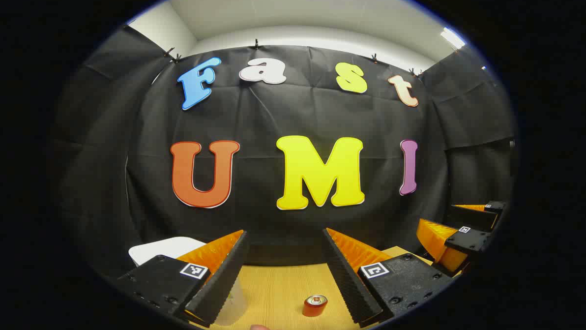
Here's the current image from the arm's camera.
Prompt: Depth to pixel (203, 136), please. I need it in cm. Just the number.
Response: 55.3

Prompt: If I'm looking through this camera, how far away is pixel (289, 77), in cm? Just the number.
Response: 61.2

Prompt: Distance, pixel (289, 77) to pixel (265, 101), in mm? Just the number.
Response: 181

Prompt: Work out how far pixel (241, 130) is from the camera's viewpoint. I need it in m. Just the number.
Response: 0.574

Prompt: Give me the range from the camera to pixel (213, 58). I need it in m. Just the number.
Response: 0.589

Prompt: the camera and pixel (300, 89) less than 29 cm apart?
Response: no

